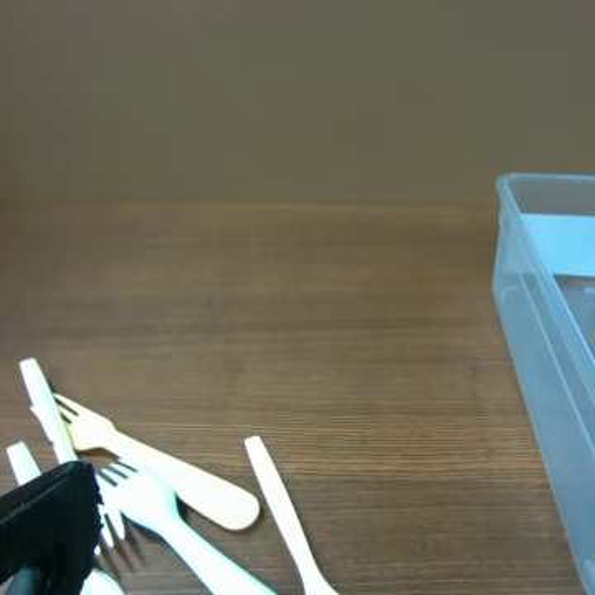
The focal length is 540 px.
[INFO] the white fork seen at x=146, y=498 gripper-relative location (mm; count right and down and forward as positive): (-105, +135, +125)
